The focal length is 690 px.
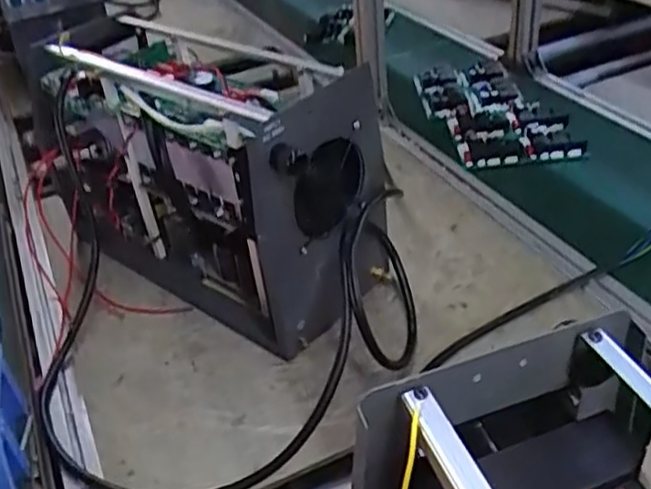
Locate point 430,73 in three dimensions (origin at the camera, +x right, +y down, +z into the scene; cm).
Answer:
(19.6, -31.8, 128.2)

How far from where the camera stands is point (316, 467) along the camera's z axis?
700mm

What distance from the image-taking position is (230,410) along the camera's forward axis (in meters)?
0.752

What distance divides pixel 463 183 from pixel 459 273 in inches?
8.59

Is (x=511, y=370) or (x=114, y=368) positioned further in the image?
(x=114, y=368)

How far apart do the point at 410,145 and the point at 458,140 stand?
7.9cm

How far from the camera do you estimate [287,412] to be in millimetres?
745

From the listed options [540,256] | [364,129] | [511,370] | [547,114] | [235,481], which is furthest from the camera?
[547,114]

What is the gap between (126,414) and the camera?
2.546ft

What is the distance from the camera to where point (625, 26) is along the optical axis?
1540 millimetres

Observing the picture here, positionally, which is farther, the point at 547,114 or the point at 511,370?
the point at 547,114

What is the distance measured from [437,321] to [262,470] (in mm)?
282

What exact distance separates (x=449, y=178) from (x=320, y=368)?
42.5 cm

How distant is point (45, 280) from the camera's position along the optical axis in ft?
3.112

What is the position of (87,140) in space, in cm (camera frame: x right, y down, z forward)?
(-33.6, -14.6, 97.6)

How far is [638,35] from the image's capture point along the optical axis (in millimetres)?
1565

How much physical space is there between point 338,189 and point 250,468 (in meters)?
0.308

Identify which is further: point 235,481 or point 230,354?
point 230,354

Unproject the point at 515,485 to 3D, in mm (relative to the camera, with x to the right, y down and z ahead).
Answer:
(105, 133, 380)

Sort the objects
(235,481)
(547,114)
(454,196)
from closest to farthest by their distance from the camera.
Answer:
(235,481)
(454,196)
(547,114)

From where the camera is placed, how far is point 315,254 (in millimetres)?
771

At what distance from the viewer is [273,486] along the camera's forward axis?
68.2 centimetres

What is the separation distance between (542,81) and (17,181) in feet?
3.127
